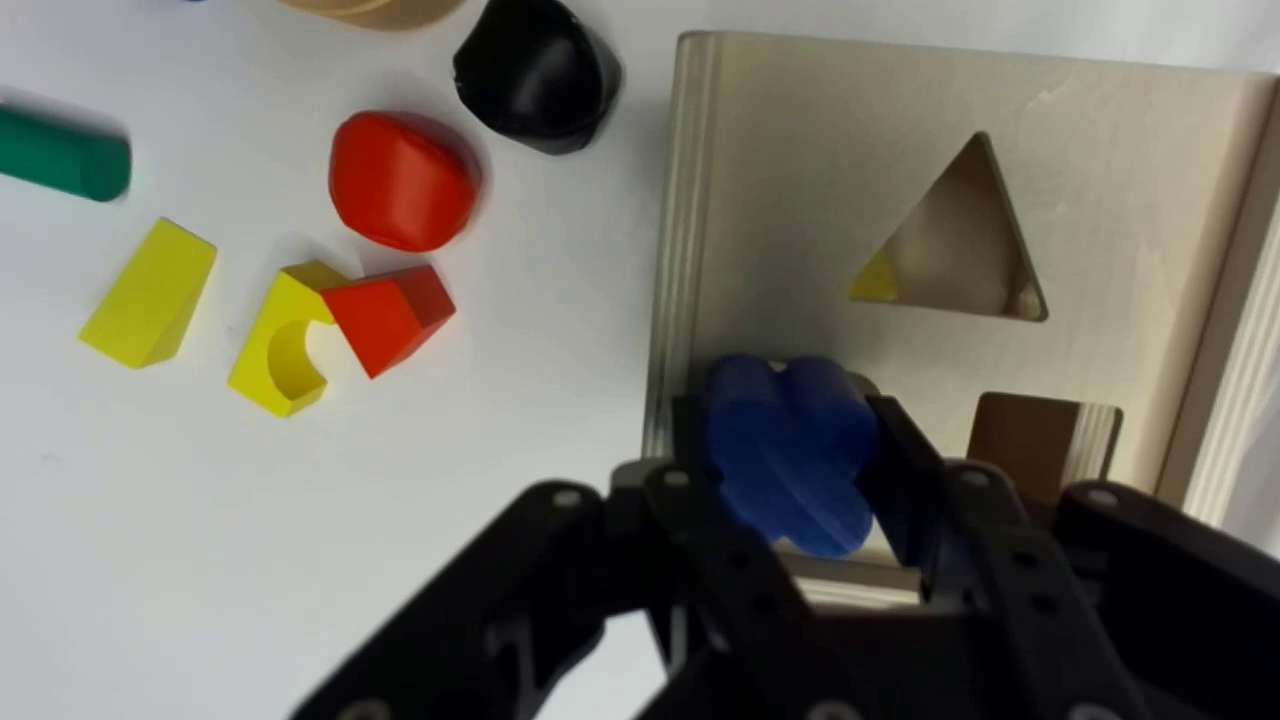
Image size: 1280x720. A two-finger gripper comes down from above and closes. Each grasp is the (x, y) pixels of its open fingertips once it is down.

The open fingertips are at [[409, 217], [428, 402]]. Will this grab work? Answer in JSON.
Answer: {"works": false, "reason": "blocked"}

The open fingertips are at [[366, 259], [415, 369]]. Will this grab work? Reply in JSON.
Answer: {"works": true}

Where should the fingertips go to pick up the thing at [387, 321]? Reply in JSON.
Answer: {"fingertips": [[398, 253], [418, 370]]}

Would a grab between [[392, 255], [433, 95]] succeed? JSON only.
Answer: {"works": true}

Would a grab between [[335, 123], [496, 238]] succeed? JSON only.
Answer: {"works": true}

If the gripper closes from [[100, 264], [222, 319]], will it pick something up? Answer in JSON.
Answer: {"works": true}

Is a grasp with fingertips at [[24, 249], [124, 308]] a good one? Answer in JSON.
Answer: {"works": false, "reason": "finger_hits_object"}

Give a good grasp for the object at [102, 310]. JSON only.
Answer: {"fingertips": [[108, 268], [209, 325]]}

